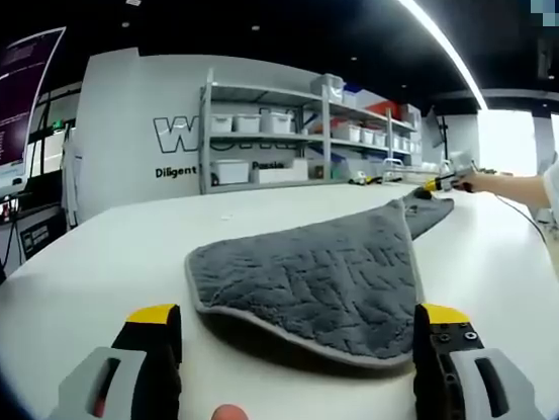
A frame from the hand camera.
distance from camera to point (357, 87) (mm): 3648
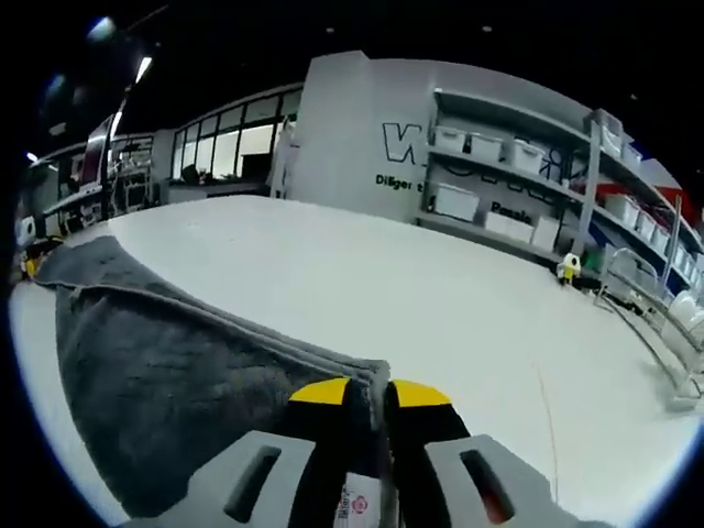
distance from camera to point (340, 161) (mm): 2500
